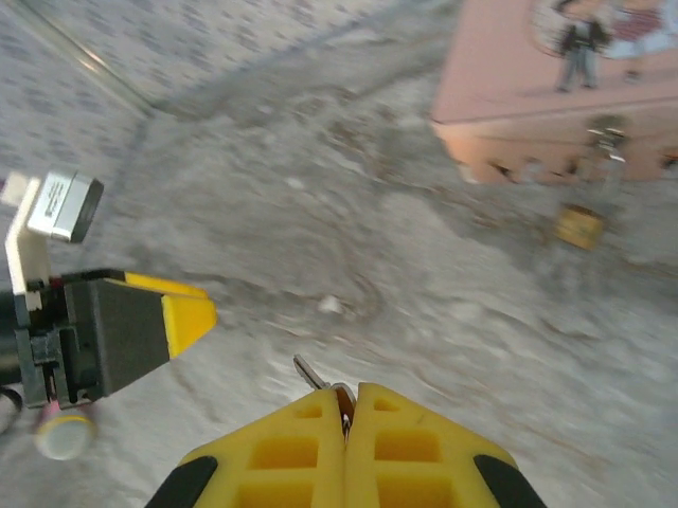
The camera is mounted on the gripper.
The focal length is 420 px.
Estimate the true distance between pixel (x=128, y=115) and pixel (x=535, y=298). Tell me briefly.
It comes to 830 mm.
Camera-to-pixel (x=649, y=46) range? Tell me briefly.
Depth: 251 mm.
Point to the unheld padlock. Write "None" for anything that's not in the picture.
(x=581, y=225)
